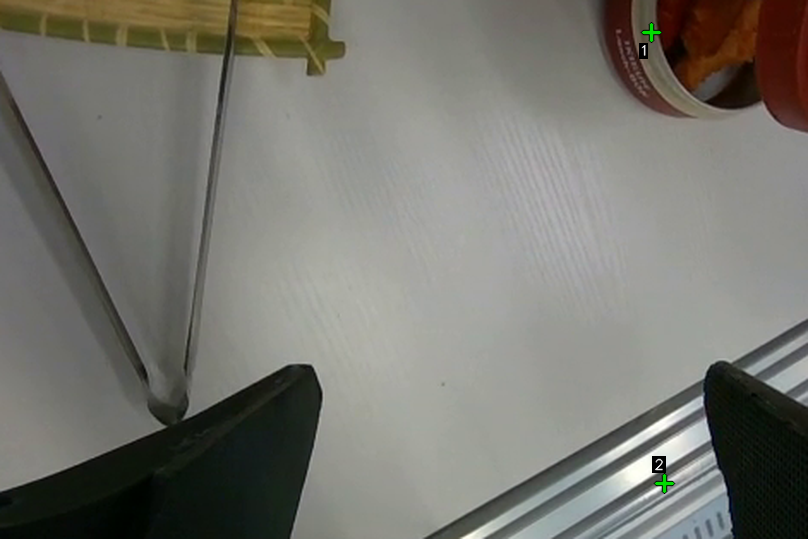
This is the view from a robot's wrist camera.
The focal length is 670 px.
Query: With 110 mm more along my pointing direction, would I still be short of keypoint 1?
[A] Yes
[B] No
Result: A
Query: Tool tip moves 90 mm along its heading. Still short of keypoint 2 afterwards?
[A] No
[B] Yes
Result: B
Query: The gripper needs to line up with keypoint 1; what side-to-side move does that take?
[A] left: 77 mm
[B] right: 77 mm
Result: B
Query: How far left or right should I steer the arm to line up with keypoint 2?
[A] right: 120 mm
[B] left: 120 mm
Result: A
